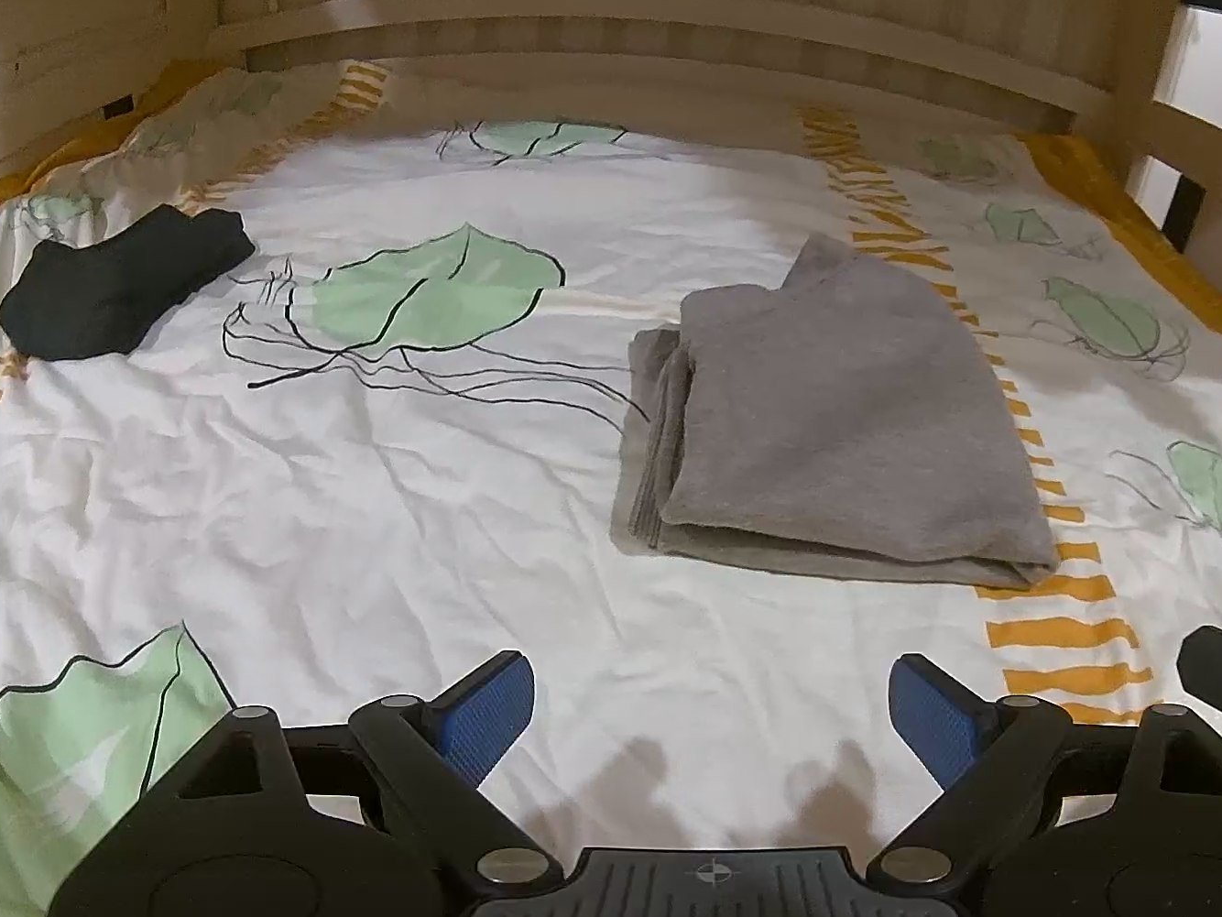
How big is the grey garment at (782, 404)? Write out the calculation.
True size: about 22.1 cm
Edge pixels: (636, 396), (1012, 417)
Size in the image = sqrt((1012 - 636)^2 + (417 - 396)^2) = 377 px
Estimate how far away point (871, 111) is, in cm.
103.8
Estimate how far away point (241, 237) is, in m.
0.511
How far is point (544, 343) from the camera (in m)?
0.455
